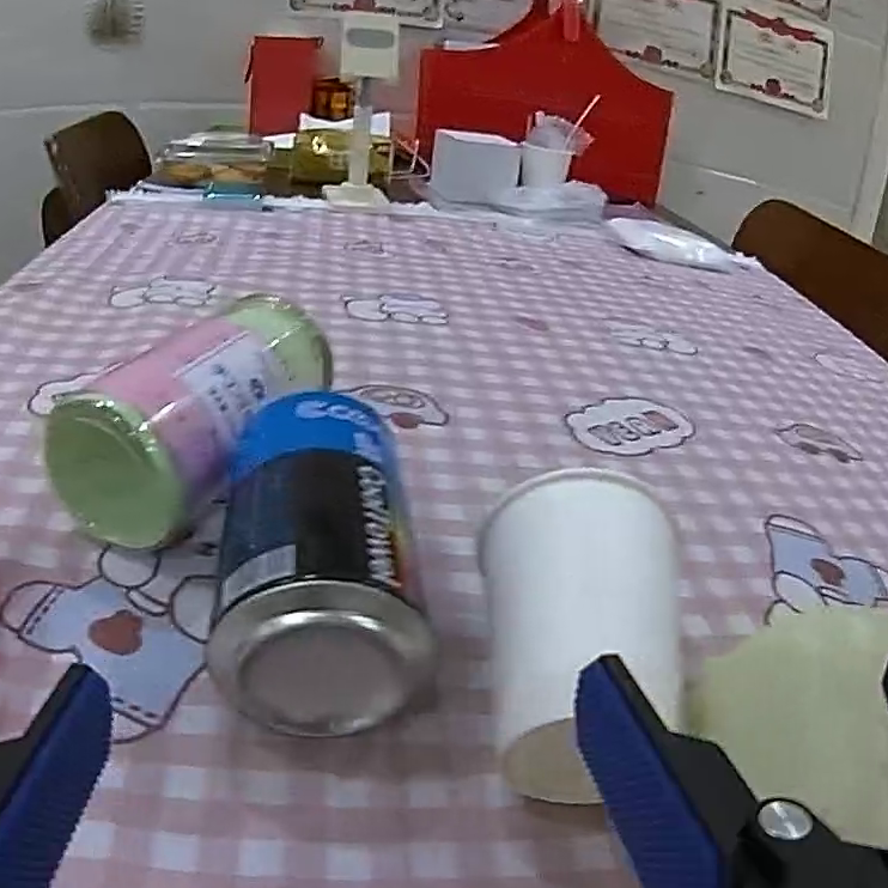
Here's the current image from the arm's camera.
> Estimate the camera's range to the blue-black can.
approx. 191 millimeters
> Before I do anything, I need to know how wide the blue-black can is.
approx. 57 millimeters
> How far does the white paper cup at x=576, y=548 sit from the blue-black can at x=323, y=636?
approx. 82 millimeters
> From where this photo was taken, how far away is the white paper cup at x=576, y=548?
approx. 215 millimeters
